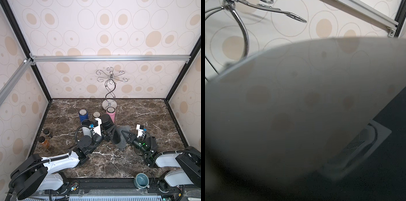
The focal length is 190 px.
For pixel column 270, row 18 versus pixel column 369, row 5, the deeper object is pixel column 369, row 5.
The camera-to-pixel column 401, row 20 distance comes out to 698 mm.
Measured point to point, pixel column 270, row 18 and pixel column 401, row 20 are 498 mm apart.
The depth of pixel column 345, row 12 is 622 mm.
